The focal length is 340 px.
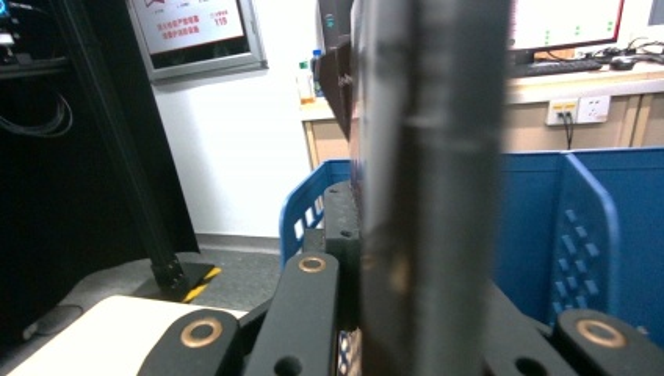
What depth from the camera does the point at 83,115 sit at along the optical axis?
1.396m

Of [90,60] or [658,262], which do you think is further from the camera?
[90,60]

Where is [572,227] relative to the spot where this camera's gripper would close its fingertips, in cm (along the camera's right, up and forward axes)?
(13.4, -1.7, 8.8)

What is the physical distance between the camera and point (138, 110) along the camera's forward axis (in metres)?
1.381

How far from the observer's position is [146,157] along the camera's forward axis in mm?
1460

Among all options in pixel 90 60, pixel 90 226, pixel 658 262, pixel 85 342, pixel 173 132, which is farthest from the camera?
pixel 173 132

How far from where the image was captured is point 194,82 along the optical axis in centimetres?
153.6

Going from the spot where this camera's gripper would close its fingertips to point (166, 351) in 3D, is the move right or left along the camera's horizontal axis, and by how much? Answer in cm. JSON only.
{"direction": "left", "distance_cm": 3.5}

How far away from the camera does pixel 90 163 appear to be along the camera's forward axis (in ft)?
4.741

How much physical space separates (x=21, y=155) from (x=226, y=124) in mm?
759

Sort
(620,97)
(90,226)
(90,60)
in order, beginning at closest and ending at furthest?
1. (620,97)
2. (90,60)
3. (90,226)

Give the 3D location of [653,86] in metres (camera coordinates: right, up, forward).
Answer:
(1.013, 0.317, 1.062)

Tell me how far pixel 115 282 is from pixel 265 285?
0.753 metres

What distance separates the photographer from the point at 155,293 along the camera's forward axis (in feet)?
5.194

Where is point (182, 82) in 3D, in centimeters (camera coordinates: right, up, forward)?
(-68.1, 48.5, 155.6)

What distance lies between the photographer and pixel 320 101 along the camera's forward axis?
1.487 meters

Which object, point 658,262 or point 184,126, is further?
point 184,126

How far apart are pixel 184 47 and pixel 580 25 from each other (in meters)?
1.634

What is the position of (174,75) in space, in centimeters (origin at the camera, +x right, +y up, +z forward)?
(-71.1, 51.0, 154.2)

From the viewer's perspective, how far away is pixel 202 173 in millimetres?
1749

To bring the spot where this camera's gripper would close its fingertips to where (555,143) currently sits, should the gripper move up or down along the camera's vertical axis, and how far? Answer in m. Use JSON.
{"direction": "up", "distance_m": 0.167}

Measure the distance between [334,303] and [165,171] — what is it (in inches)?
62.70

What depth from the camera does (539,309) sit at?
264mm

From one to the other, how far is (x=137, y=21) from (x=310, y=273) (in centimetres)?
181.2

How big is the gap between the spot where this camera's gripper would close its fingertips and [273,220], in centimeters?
169.2

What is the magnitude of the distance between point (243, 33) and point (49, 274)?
1265mm

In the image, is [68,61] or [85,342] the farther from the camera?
[68,61]
